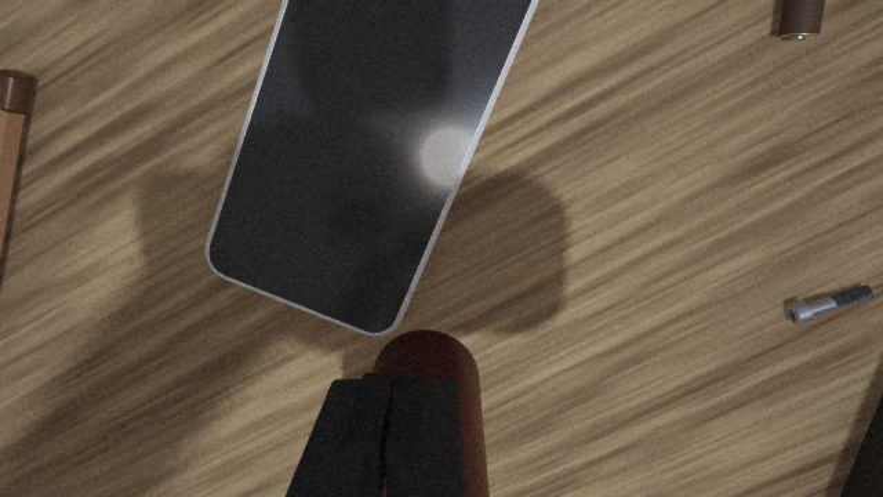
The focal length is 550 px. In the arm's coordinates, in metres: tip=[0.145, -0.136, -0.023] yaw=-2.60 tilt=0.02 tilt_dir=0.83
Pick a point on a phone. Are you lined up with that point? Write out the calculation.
Phone: pixel (359, 149)
Going straight down, the gripper lands at: (418, 288)
Offset right in the image ≈ -0.017 m
Offset up in the image ≈ 0.048 m
Image right, in the arm's axes = (cos(yaw), sin(yaw)) = (cos(-2.60), sin(-2.60)) = (-0.857, -0.516)
Image up, in the arm's axes = (-sin(yaw), cos(yaw)) = (0.516, -0.857)
Move = offset right * image right + offset up * image up = -0.017 * (-0.857, -0.516) + 0.048 * (0.516, -0.857) = (0.039, -0.032) m
Goal = tip + move = (0.145, -0.136) + (0.039, -0.032) = (0.184, -0.168) m
Length of the move = sqrt(0.039^2 + (-0.032)^2) = 0.050 m
Lined up (within 0.02 m)? 0.050 >= 0.02, so no
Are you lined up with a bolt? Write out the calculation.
Bolt: pixel (827, 304)
Going straight down, the gripper lands at: (418, 288)
Offset right in the image ≈ 0.136 m
Offset up in the image ≈ -0.001 m
Image right, in the arm's axes = (cos(yaw), sin(yaw)) = (cos(-2.60), sin(-2.60)) = (-0.857, -0.516)
Image up, in the arm's axes = (-sin(yaw), cos(yaw)) = (0.516, -0.857)
Move = offset right * image right + offset up * image up = 0.136 * (-0.857, -0.516) + (-0.001) * (0.516, -0.857) = (-0.117, -0.069) m
Goal = tip + move = (0.145, -0.136) + (-0.117, -0.069) = (0.028, -0.205) m
Length of the move = sqrt((-0.117)^2 + (-0.069)^2) = 0.136 m
Lined up (within 0.02 m)? 0.136 >= 0.02, so no
